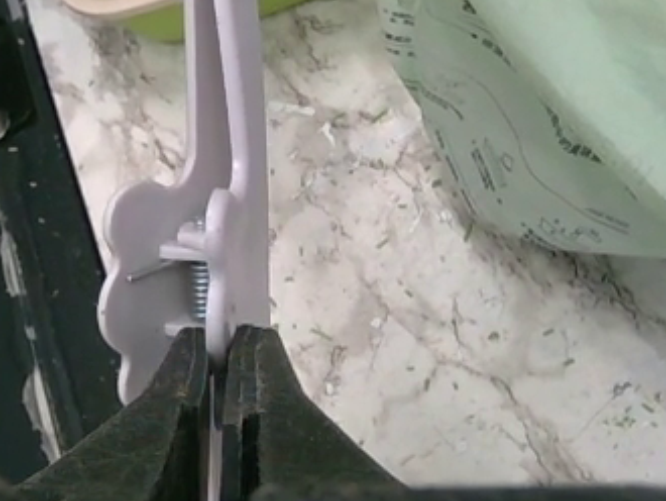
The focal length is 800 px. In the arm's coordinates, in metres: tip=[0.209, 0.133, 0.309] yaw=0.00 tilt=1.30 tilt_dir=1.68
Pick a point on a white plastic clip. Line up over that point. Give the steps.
White plastic clip: at (208, 219)
Spot straight below the gripper: (227, 341)
Offset right in the picture ≈ 0.004 m
Offset up in the picture ≈ 0.017 m
Picture right, in the arm's axes = (cos(yaw), sin(yaw)) = (cos(0.00), sin(0.00)) = (1.000, 0.000)
Picture up, in the arm's axes = (-sin(yaw), cos(yaw)) = (0.000, 1.000)
Move = offset right · picture right + offset up · picture up = 0.004 · (1.000, 0.000) + 0.017 · (0.000, 1.000) = (0.004, 0.017) m
Goal = tip + move = (0.209, 0.133) + (0.004, 0.017) = (0.213, 0.150) m
Distance to move = √(0.004² + 0.017²) = 0.017 m
Lined up before moving (within 0.02 m)? 0.017 < 0.02, so yes
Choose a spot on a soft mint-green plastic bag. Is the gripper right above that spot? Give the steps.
Soft mint-green plastic bag: at (580, 49)
Spot straight below the gripper: (227, 341)
Offset right in the picture ≈ 0.079 m
Offset up in the picture ≈ 0.123 m
Picture right, in the arm's axes = (cos(yaw), sin(yaw)) = (cos(0.00), sin(0.00)) = (1.000, 0.000)
Picture up, in the arm's axes = (-sin(yaw), cos(yaw)) = (0.000, 1.000)
Move = offset right · picture right + offset up · picture up = 0.079 · (1.000, 0.000) + 0.123 · (0.000, 1.000) = (0.079, 0.123) m
Goal = tip + move = (0.209, 0.133) + (0.079, 0.123) = (0.288, 0.256) m
Distance to move = √(0.079² + 0.123²) = 0.146 m
Lined up (within 0.02 m)? 0.146 ≥ 0.02, so no
